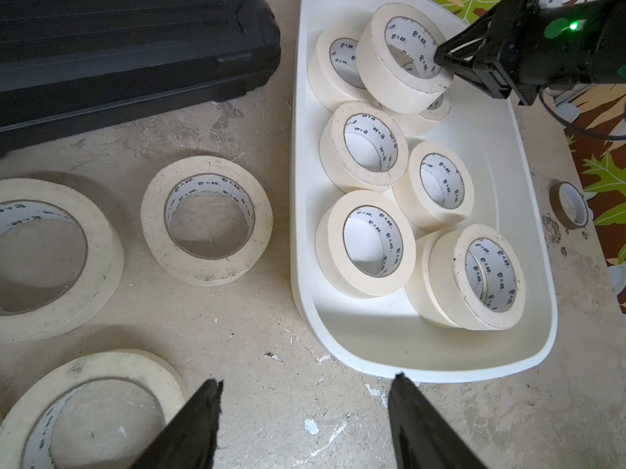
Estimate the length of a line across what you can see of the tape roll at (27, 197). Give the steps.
Physical size ≈ 11.3 cm
Opposite edges: (21, 178), (21, 340)
Apparent size = 340 − 178 = 162 px
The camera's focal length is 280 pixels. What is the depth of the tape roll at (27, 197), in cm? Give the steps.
Depth = focal length × physical size ÷ apparent size = 280 × 11.3 ÷ 162 = 19.5 cm
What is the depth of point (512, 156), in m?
0.389
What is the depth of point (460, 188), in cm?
40.2
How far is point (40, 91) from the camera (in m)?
0.208
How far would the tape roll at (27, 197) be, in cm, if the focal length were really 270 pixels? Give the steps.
Depth = focal length × physical size ÷ apparent size = 270 × 11.3 ÷ 162 = 18.8 cm
